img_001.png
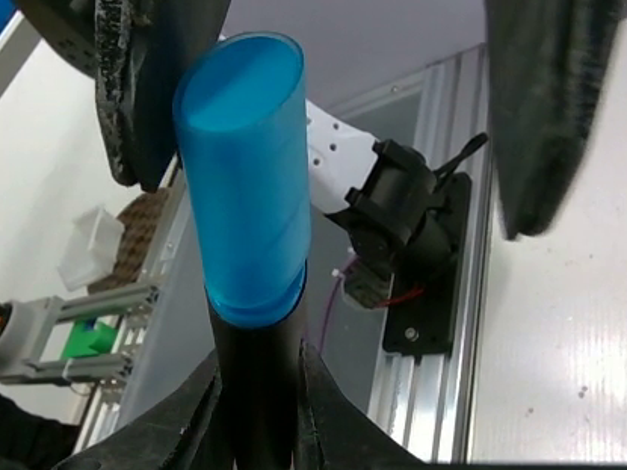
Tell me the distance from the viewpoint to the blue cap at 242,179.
7.9 centimeters.
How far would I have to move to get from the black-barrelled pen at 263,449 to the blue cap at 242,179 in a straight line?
7.2 centimeters.
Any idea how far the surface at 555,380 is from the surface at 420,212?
17.2 centimeters.
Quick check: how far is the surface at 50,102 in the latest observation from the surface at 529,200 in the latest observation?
266.4 centimeters.
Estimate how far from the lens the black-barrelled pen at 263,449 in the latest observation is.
12.6 centimeters.
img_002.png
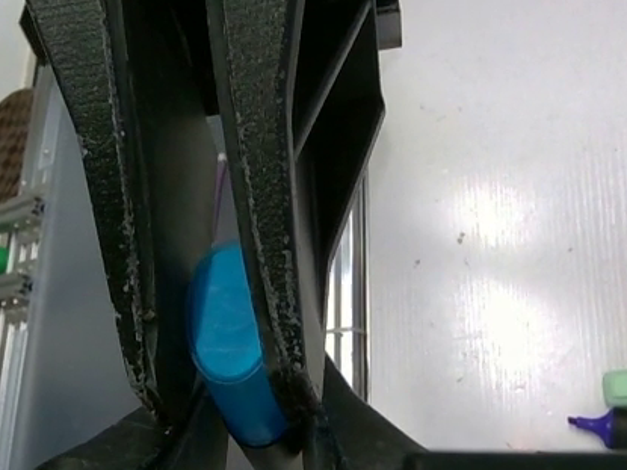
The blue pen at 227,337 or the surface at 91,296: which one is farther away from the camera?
The surface at 91,296.
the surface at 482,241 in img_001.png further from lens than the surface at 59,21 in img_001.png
Yes.
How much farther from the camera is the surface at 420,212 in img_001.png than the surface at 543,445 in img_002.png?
10.5 centimeters.
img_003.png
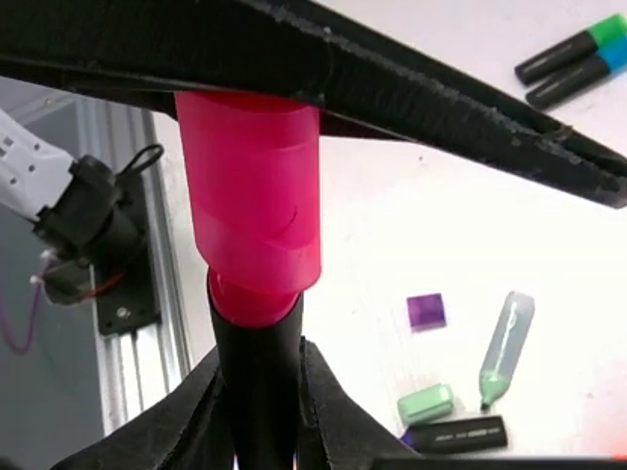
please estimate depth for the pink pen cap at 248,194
8.7 centimeters.
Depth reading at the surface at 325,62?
7.0 centimeters.
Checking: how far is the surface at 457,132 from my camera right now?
8.0 centimeters.
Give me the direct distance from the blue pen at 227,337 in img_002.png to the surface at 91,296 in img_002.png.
70.2 centimeters.
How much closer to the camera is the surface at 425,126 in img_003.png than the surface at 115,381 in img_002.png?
58.4 centimeters.
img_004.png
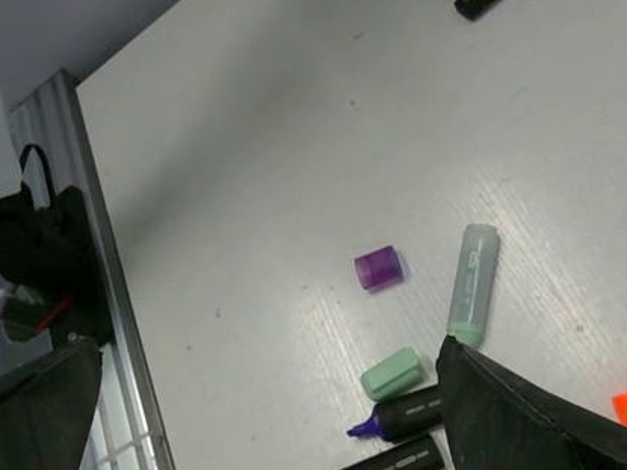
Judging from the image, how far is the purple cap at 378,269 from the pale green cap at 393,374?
8.1 centimeters.
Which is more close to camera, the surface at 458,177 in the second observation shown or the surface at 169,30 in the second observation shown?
The surface at 169,30 in the second observation shown.
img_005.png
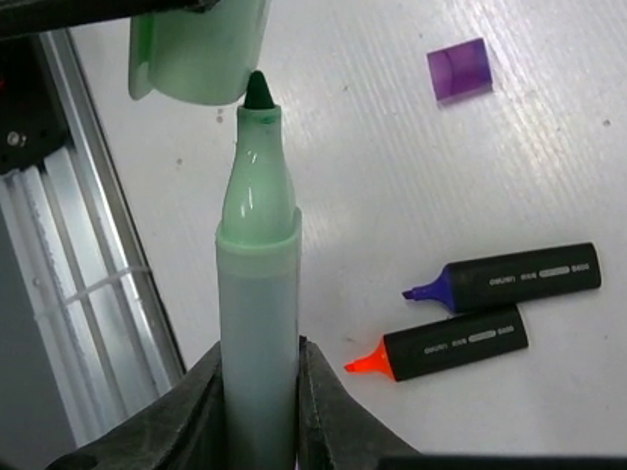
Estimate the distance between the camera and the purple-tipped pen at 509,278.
31.0 centimeters.
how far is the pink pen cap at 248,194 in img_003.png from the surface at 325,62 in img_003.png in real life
2.4 centimeters.
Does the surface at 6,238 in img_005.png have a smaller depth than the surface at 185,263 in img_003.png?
Yes.
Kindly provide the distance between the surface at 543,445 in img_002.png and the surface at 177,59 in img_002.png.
39.3 centimeters.
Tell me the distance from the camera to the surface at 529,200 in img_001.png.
6.6 centimeters.
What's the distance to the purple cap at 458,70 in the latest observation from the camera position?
32.8 centimeters.
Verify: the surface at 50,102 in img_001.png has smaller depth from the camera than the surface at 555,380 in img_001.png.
No.
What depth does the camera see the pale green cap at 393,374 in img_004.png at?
40.4 centimeters.
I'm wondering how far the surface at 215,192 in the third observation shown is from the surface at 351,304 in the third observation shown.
47.0 centimeters.
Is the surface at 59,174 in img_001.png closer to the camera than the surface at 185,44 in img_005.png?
No.
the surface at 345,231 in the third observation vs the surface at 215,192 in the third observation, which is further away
The surface at 345,231 in the third observation.
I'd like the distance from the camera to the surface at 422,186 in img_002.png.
52.7 centimeters.
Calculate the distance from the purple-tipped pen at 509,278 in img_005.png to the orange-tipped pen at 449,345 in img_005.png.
4.7 centimeters.
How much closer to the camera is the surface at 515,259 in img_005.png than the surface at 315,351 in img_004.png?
14.4 centimeters.
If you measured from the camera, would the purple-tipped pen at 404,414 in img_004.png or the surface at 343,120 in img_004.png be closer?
The purple-tipped pen at 404,414 in img_004.png.
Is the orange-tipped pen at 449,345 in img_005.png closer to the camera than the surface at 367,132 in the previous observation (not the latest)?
Yes.
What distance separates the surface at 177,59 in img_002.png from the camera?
11.1 centimeters.
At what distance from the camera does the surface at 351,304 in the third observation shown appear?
55.0 centimeters.
